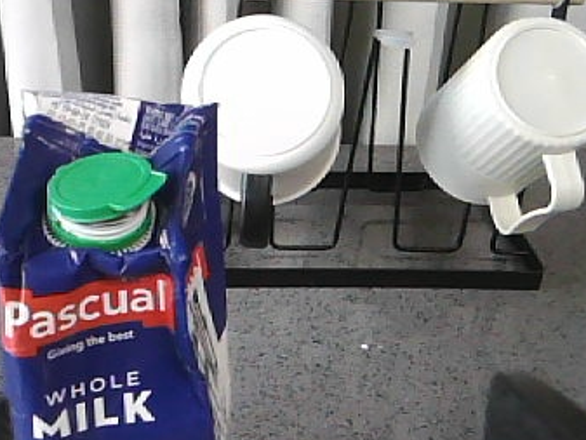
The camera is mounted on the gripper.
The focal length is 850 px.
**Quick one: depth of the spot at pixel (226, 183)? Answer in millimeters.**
477 millimeters

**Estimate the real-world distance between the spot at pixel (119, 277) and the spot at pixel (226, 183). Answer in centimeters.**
24.0 centimeters

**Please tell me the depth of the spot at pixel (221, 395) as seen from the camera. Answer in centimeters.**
29.0 centimeters

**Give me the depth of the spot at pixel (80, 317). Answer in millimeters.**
240 millimeters

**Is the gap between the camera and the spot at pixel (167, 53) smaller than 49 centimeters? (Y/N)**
N

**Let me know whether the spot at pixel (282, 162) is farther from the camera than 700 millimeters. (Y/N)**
N

